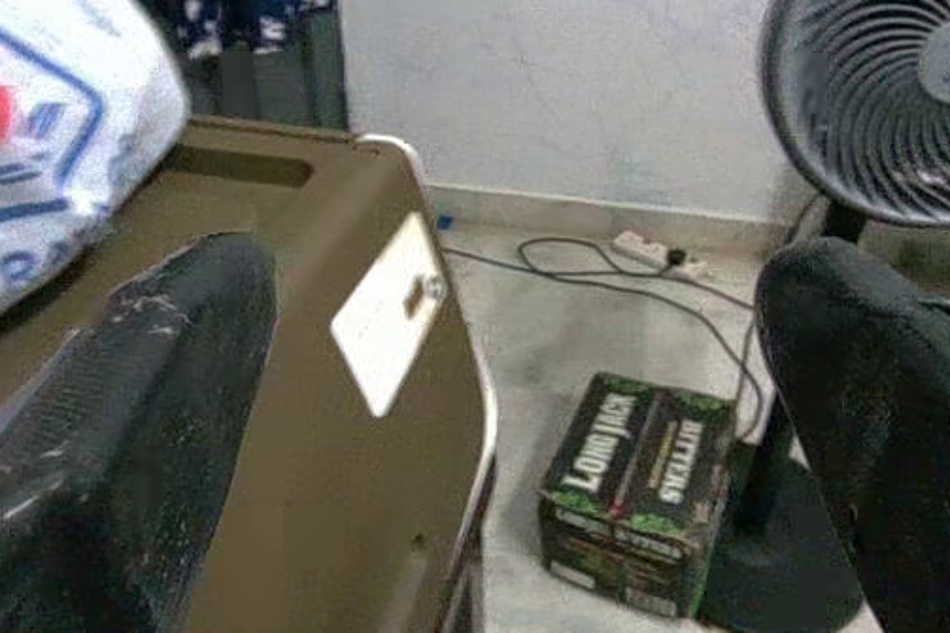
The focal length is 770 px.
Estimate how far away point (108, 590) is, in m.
0.061
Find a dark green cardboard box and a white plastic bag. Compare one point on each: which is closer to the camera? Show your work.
Dark green cardboard box: pixel (635, 488), depth ≈ 86.0 cm
White plastic bag: pixel (21, 93), depth ≈ 26.5 cm
Compare the depths: 26.5 < 86.0
Closer to the camera: white plastic bag
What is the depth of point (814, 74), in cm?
56.6
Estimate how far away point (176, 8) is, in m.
0.916
